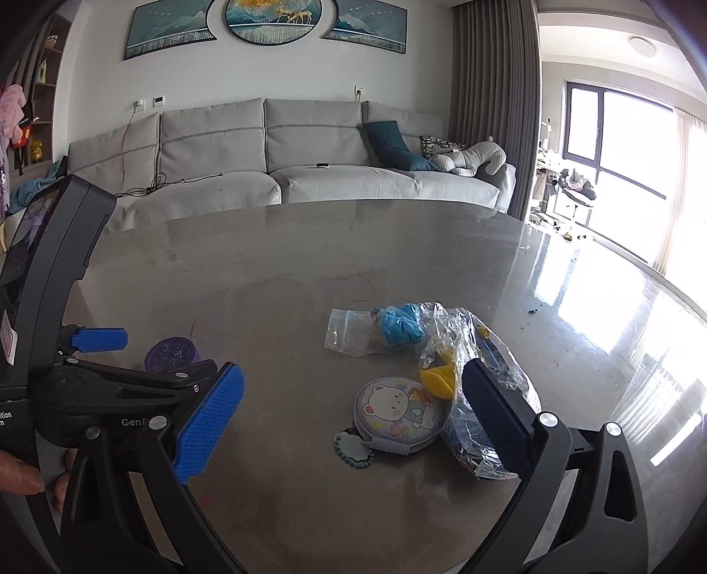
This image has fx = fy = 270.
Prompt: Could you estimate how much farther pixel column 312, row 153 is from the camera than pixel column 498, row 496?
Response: 151.5 centimeters

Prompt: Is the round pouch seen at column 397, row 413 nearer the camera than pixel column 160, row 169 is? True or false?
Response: True

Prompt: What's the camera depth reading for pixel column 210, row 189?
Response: 101.5 centimeters

